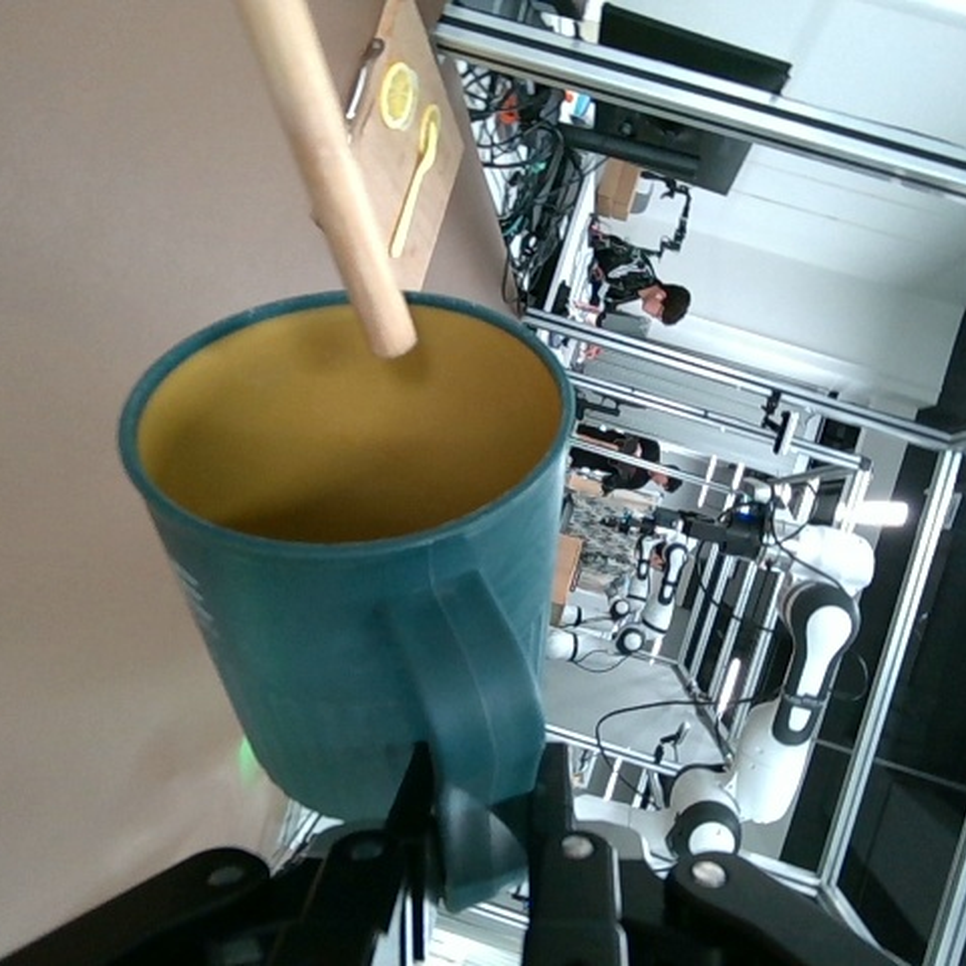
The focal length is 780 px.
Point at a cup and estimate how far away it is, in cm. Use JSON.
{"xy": [357, 504], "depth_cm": 19.2}
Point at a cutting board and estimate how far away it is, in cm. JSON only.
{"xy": [387, 155], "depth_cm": 78.5}
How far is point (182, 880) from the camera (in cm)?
10.8
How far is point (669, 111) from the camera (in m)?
0.835
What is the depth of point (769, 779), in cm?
121.5
